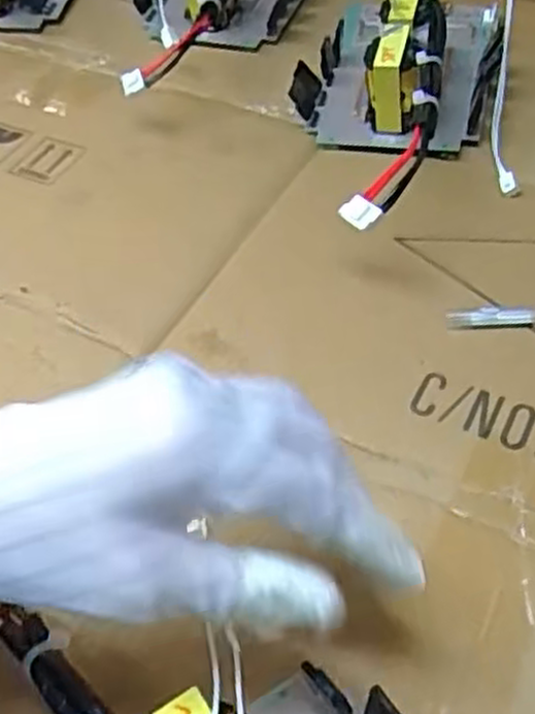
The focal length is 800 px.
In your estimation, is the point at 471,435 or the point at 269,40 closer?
the point at 471,435

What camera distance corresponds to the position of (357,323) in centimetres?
41.7

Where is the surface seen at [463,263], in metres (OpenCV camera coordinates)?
(0.109, -0.052, 0.437)

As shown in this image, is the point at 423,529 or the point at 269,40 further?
the point at 269,40

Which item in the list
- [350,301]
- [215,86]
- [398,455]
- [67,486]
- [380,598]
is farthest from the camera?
[215,86]

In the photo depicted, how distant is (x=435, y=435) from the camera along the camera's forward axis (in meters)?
0.37

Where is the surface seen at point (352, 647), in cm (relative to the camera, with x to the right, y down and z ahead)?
(3.3, 11.2, 31.4)

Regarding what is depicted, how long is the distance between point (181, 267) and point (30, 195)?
0.13m

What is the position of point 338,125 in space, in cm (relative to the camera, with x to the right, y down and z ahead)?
(4.7, -15.1, 51.8)

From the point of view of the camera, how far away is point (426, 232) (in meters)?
0.45

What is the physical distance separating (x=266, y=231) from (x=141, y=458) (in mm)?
270

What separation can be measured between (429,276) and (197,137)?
193 mm

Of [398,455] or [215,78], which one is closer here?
[398,455]

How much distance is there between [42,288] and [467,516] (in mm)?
264

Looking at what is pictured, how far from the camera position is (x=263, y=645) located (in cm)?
31.6

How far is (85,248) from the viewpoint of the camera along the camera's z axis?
1.575ft

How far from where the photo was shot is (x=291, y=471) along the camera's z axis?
0.773 ft

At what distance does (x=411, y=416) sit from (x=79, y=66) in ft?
1.29

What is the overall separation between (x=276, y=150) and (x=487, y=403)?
0.753 feet

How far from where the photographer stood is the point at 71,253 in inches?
18.85

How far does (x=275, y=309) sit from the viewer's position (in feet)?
1.42

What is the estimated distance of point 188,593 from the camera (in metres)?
0.23

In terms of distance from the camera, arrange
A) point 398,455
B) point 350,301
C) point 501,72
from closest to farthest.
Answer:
1. point 398,455
2. point 350,301
3. point 501,72
